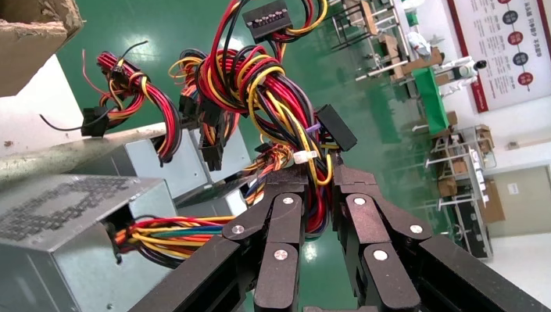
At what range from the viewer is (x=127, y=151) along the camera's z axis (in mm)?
319

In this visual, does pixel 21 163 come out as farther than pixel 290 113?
Yes

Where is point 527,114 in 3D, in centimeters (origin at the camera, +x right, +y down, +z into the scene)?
(437.3, -71.8, 561.4)

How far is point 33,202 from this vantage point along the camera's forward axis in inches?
10.29

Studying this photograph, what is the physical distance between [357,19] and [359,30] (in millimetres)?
243

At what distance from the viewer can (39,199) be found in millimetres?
263

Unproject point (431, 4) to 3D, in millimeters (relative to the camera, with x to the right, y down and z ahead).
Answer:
(2760, -2691, 5851)

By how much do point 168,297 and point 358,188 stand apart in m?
0.074

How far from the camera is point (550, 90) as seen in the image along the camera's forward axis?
5402 mm

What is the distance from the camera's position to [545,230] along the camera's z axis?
5.739 meters

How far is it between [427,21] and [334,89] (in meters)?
3.595

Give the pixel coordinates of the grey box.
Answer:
[39,238]

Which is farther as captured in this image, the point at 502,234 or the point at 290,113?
the point at 502,234

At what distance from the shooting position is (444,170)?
610.6 cm

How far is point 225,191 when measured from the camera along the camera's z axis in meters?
0.410

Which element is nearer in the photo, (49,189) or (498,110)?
(49,189)

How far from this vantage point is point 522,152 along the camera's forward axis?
5672 mm

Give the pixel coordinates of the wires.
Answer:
[273,96]

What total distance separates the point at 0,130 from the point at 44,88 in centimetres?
9.0
